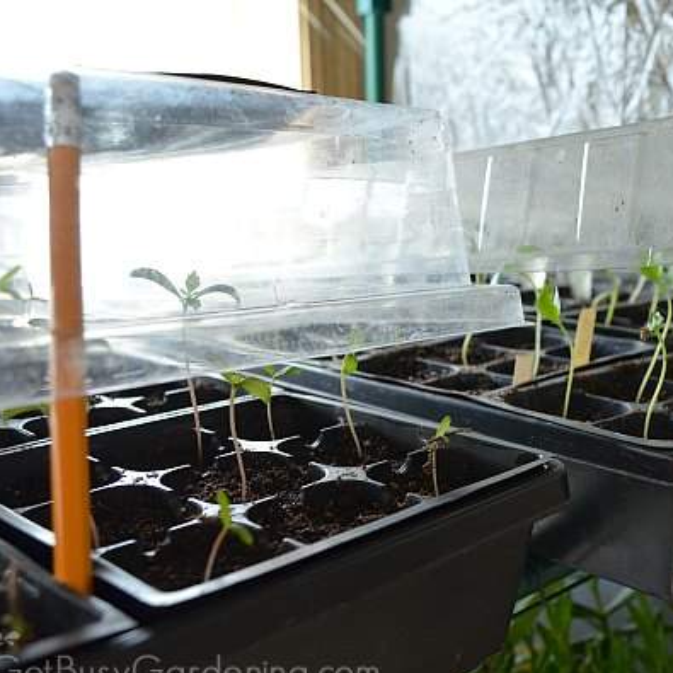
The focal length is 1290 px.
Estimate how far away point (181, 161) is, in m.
0.666
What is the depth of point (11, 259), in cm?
60.5
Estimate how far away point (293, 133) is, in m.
0.713
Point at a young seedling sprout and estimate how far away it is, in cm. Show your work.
Location: (186, 307)
Edge pixels: (184, 278), (201, 462)
Apparent size = √((201 - 184)² + (462 - 278)²) = 185 px
Actual size ≈ 8.9 cm
Distance from the camera = focal length × actual size / apparent size = 1290 × 8.9 / 185 = 62.1 cm
